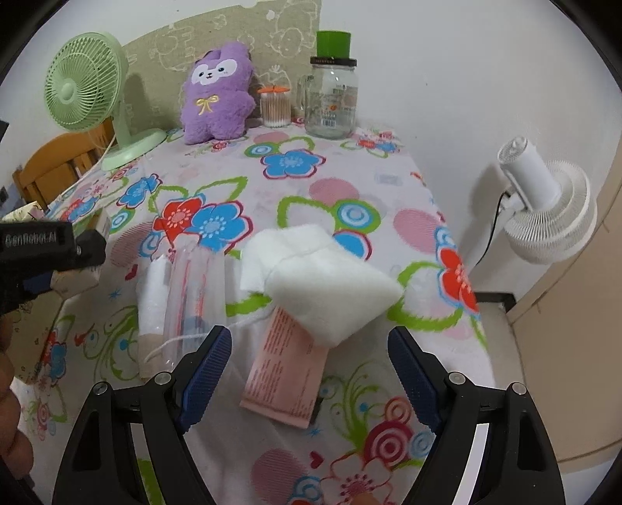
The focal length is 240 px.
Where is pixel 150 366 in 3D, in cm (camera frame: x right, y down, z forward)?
(-9.6, 6.0, 11.2)

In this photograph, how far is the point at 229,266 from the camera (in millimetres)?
181

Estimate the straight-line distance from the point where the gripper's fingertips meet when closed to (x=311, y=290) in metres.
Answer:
0.02

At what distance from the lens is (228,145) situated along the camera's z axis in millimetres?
338

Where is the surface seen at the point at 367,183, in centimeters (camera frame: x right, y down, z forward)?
(6.8, -9.6, 26.2)

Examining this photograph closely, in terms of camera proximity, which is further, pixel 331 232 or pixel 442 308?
pixel 331 232

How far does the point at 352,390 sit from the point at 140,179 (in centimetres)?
39.0

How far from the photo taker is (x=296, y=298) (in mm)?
124

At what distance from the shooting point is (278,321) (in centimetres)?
14.3

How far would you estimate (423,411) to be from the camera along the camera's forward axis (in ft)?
0.22

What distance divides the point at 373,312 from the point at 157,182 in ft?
1.05

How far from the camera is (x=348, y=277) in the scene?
138mm

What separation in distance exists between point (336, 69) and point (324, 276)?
319mm

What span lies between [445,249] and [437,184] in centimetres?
44.4

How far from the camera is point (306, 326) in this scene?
120 mm

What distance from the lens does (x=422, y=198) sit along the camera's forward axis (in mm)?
250

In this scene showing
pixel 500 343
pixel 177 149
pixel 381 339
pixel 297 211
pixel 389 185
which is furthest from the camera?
pixel 500 343

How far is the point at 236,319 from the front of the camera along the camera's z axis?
15.2 centimetres

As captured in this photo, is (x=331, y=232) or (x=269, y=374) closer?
(x=269, y=374)

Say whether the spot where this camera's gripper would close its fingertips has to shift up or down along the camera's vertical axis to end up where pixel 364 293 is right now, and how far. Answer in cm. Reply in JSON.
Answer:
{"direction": "up", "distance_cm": 2.1}

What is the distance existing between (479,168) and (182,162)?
670 millimetres

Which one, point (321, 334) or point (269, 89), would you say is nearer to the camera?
point (321, 334)

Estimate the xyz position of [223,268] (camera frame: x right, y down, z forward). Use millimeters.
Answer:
(-61, 2, 163)

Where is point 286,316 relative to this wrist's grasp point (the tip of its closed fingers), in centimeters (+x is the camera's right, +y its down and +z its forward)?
(-1.5, -0.5, 1.6)

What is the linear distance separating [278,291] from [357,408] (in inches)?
3.20

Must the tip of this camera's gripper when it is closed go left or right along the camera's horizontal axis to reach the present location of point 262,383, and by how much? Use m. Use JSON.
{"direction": "left", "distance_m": 0.027}

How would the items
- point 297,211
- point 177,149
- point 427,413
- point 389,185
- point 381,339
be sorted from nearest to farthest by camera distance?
point 427,413 < point 381,339 < point 297,211 < point 389,185 < point 177,149
